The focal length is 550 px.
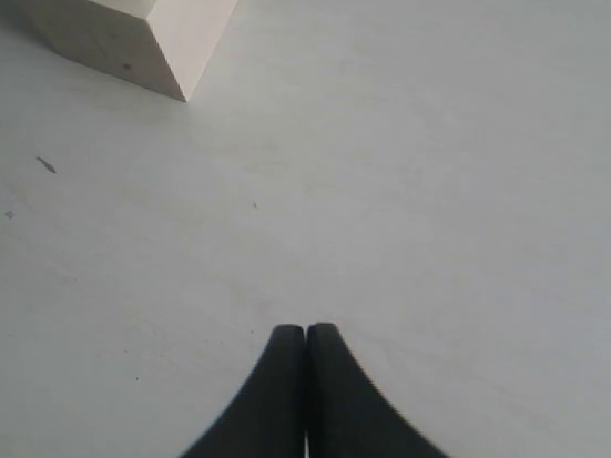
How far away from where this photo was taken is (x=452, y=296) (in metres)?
0.282

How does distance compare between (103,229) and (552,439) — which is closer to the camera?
(552,439)

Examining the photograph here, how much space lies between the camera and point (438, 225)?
290 millimetres

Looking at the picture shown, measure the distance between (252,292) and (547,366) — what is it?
15.1 centimetres

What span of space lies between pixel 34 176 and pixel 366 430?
27.7 cm

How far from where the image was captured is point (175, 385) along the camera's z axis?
27.4cm

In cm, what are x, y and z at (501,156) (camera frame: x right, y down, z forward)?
(10.6, -3.9, 29.8)

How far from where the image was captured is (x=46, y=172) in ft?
0.983

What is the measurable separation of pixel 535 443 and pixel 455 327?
0.207 feet

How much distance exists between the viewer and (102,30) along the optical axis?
0.256m

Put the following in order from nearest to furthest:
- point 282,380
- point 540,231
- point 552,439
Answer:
point 282,380 → point 552,439 → point 540,231

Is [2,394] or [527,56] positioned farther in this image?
[527,56]

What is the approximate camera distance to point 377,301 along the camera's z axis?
0.282 meters

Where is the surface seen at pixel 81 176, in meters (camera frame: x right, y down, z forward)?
(-0.123, -0.029, 0.299)

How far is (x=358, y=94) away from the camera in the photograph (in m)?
0.308

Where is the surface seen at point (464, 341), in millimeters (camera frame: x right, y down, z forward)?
(79, 56, 277)

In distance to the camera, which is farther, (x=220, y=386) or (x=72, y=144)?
(x=72, y=144)

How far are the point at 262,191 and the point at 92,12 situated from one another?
0.117m

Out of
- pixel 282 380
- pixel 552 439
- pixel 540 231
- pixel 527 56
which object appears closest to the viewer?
pixel 282 380

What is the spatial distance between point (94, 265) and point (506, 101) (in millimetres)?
241

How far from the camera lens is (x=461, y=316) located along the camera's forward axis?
28.0 cm

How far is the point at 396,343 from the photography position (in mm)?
277
